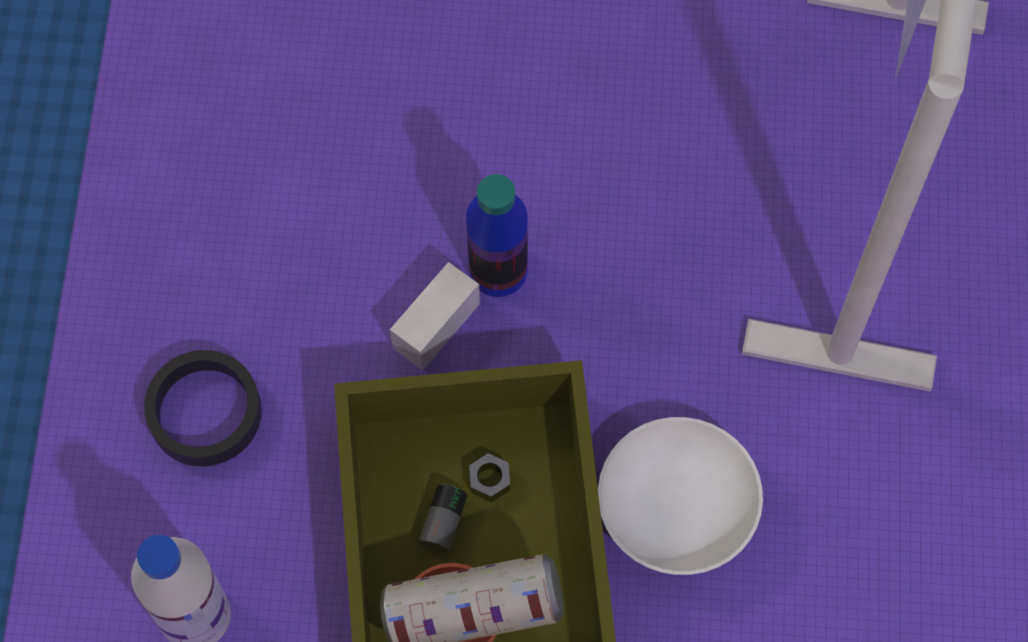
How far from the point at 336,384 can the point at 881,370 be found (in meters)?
0.454

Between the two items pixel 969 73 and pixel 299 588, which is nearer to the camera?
pixel 299 588

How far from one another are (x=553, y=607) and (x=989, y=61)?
66.4 cm

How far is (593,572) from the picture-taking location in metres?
1.570

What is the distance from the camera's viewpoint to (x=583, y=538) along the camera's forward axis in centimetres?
164.9

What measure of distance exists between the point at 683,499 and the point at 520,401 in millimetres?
156

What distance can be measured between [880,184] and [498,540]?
463 millimetres

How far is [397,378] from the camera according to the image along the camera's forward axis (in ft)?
5.332

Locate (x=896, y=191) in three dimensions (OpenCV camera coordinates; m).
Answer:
(0.263, -0.089, 1.396)

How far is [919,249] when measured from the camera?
5.734 feet

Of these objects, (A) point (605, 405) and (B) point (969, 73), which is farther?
(B) point (969, 73)

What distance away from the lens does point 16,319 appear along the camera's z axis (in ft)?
8.676

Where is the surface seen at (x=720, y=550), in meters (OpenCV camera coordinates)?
(0.166, 0.184, 1.631)

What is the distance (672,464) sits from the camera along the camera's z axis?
1.671m

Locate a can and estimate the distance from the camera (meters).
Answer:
[474,602], 1.532 meters

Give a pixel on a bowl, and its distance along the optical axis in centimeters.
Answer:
[680,496], 166.1 centimeters

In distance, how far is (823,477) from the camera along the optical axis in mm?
1670

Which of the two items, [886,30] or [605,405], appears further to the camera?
[886,30]

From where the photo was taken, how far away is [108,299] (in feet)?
5.689
